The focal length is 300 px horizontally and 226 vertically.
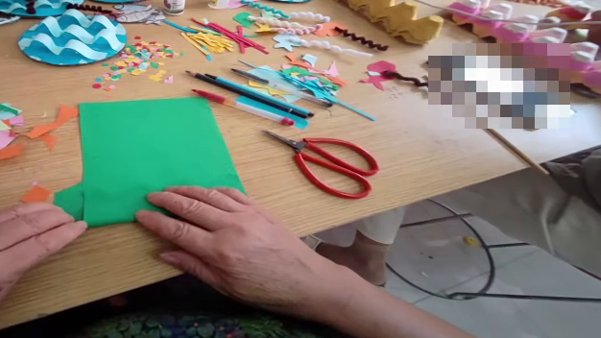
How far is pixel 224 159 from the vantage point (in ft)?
0.982

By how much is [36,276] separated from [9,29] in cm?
39.0

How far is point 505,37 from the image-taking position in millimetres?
607

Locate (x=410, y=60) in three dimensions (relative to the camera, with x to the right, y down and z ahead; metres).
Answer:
(0.160, -0.215, 0.504)

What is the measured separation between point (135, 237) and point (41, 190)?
0.097 meters

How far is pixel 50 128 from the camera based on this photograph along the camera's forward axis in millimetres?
233

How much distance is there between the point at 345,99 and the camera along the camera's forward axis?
409 mm

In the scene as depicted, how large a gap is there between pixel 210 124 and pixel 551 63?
2.206ft

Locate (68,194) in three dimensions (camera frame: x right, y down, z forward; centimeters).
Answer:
(-18.8, 3.7, 22.2)

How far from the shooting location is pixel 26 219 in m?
0.166

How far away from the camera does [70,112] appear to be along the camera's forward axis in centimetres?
25.0

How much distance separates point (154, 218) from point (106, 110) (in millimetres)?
160

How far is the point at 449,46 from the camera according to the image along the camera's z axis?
1.760 ft

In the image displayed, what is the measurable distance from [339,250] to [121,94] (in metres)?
0.904

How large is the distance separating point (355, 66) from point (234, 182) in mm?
301

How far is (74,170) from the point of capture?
0.759 feet

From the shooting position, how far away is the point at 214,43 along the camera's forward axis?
37.9 centimetres

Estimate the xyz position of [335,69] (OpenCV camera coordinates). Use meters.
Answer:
(0.052, -0.180, 0.439)
